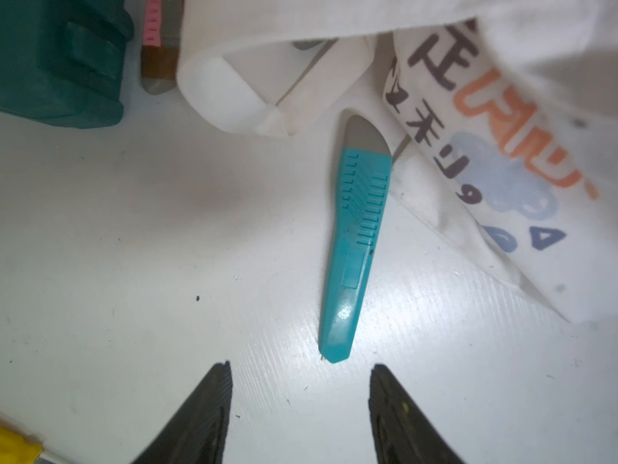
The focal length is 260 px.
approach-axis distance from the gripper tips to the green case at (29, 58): 3 inches
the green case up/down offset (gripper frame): 4 inches up
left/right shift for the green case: 5 inches to the left
